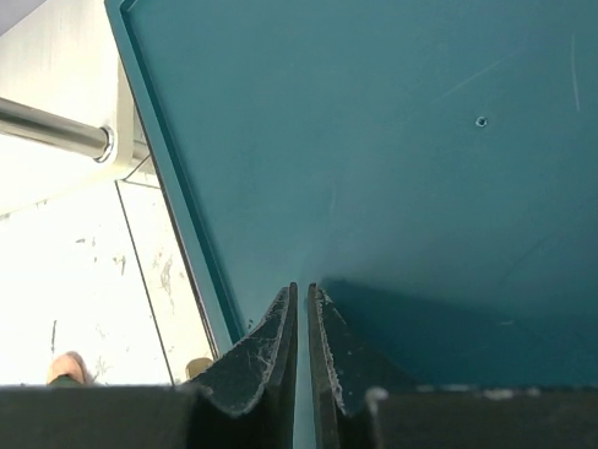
Q1. how far is point (226, 156) from point (25, 158) in real life
Roughly is fine.
A1. 378mm

Q2. What distance is there between the point at (69, 364) and point (326, 269)? Roughly is fine.
A2. 427mm

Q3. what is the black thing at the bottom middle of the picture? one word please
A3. gripper

Q4. Distance of point (580, 207) from the lens? Roughly is fine.
A4. 112mm

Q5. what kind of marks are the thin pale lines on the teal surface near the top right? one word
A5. scratches

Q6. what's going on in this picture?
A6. a black two-fingered gripper is held over an empty dark teal surface with a raised edge, with a pale tiled floor and a metal bar visible off to the left.

